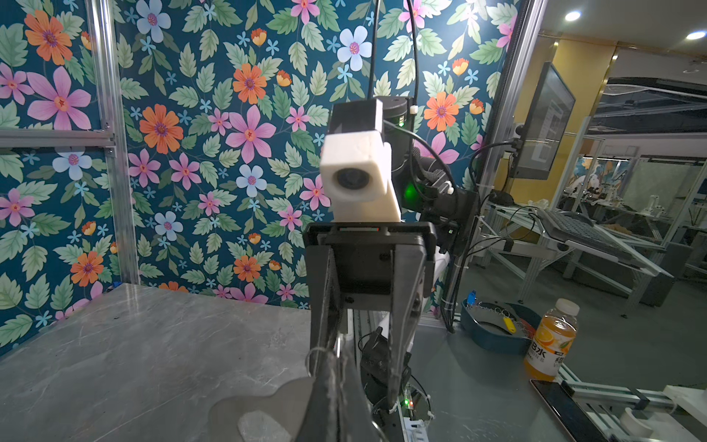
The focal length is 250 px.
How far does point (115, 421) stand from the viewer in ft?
1.355

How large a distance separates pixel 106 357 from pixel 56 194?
1.220 ft

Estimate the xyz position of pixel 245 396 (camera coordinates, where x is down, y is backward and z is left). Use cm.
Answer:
(31.6, -48.4, 18.2)

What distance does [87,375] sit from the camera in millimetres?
477

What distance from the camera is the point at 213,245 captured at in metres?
0.775

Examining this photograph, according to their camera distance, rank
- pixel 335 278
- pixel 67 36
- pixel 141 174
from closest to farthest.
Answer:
pixel 335 278, pixel 67 36, pixel 141 174

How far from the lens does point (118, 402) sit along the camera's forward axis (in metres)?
0.442

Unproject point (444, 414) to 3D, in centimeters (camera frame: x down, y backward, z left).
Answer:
(36.8, -50.9, -21.9)

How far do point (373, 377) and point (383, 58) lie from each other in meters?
0.694

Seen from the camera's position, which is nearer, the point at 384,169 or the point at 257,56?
the point at 384,169

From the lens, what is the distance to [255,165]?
27.58 inches

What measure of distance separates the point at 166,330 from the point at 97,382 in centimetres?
14.7

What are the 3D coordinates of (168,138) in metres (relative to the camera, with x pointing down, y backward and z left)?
(-0.222, -0.685, 0.474)

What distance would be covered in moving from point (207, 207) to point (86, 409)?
471 mm

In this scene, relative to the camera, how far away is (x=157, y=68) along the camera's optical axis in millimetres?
637

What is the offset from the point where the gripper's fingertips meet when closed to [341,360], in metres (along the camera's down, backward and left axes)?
(-0.006, 0.008, -0.002)

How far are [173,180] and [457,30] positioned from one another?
2.755ft

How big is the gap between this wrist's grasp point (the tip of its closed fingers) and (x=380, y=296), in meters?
0.107

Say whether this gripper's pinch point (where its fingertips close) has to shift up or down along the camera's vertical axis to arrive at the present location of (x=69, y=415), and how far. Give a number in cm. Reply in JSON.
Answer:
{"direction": "down", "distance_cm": 25.0}

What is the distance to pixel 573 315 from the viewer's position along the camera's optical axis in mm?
573

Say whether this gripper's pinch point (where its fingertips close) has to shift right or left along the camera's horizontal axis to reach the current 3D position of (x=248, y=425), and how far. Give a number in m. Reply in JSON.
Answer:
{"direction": "left", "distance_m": 0.161}

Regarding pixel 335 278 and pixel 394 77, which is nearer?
pixel 335 278

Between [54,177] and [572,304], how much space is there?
4.049 feet

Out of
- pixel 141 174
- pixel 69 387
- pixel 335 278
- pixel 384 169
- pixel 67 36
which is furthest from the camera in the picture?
pixel 141 174

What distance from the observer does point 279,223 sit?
75.2 centimetres

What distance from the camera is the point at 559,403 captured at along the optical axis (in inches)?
22.14

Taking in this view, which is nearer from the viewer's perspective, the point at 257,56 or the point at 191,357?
the point at 191,357
